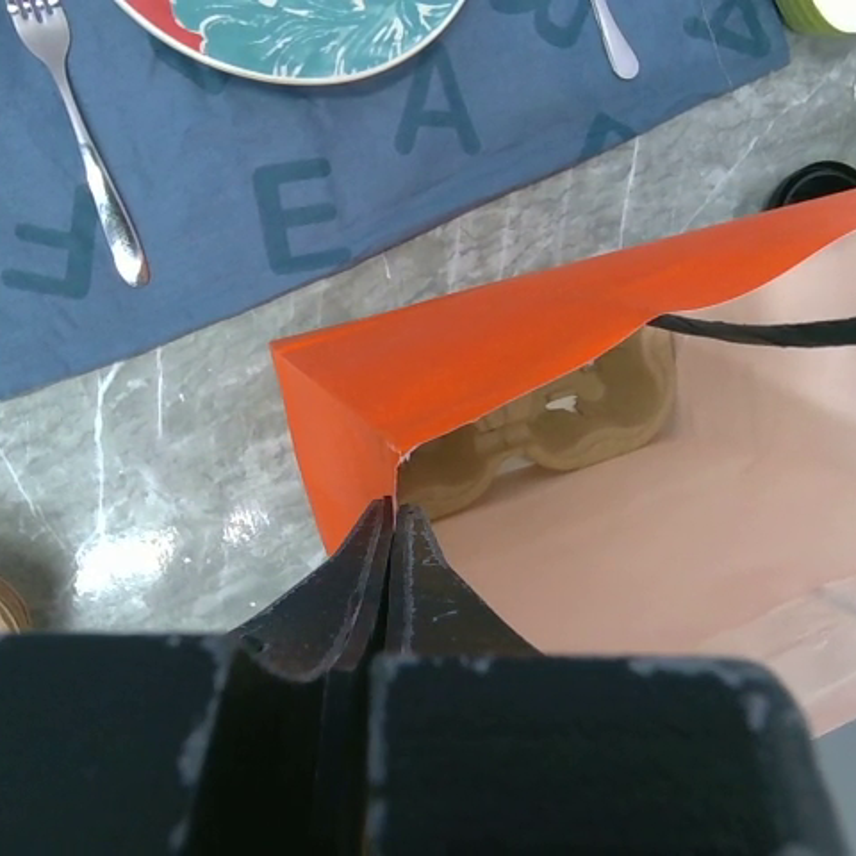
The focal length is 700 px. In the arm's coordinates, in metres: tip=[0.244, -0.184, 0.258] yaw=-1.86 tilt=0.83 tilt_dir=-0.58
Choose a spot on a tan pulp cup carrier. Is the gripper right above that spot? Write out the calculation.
Tan pulp cup carrier: pixel (573, 419)
Spot straight below the gripper: (285, 420)
Gap right in the picture ≈ 0.139 m
Gap up in the picture ≈ 0.004 m
Picture right, in the arm's axes = (cos(yaw), sin(yaw)) = (cos(-1.86), sin(-1.86)) = (-0.285, -0.958)
Picture up, in the arm's axes = (-sin(yaw), cos(yaw)) = (0.958, -0.285)
Move = gap right × picture right + gap up × picture up = 0.139 × (-0.285, -0.958) + 0.004 × (0.958, -0.285) = (-0.036, -0.134) m
Target = tip + move = (0.244, -0.184) + (-0.036, -0.134) = (0.208, -0.318) m
Length of the move = √((-0.036)² + (-0.134)²) = 0.139 m
Lined up (within 0.02 m)? 0.139 ≥ 0.02, so no
